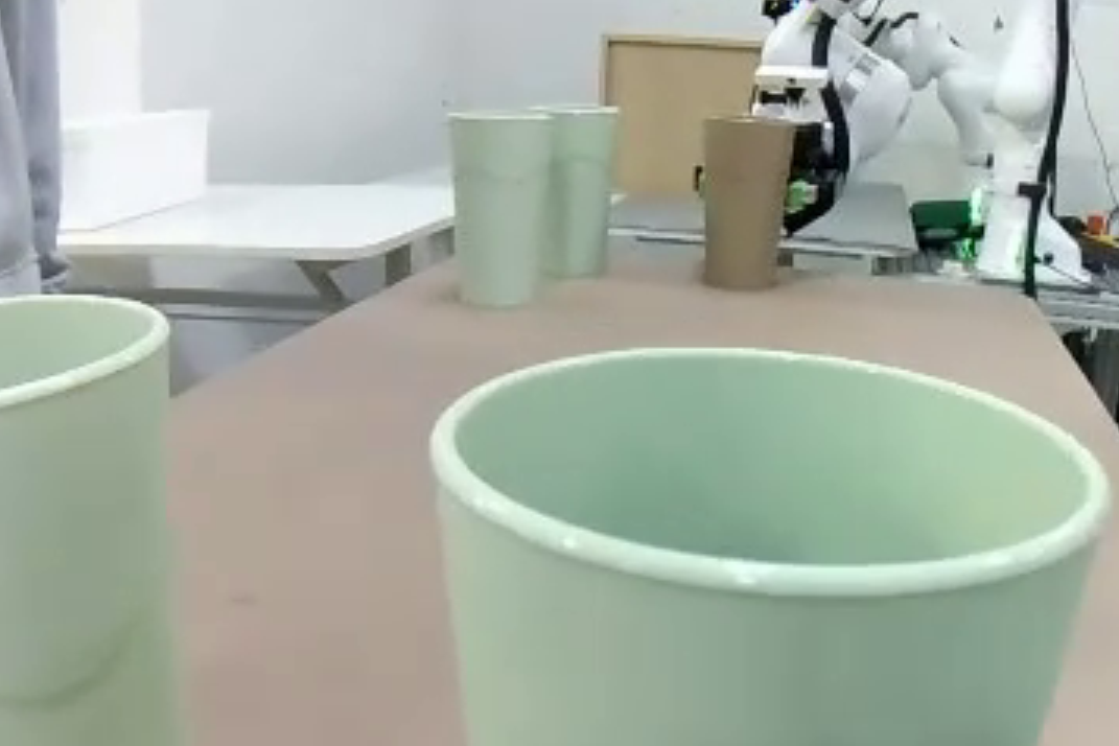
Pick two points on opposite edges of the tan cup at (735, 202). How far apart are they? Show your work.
Actual span ≈ 7.3 cm
Opposite edges: (703, 200), (781, 206)
Apparent span = √((781 - 703)² + (206 - 200)²) = 78 px
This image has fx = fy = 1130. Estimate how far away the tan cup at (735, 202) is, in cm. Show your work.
Distance from the camera = focal length · actual span / apparent span = 1130 · 7.3 / 78 = 105.8 cm
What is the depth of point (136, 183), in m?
1.462
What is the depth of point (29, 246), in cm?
76.5
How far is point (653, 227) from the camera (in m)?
2.095
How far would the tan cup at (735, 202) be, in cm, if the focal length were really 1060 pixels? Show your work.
Distance from the camera = focal length · actual span / apparent span = 1060 · 7.3 / 78 = 99.2 cm
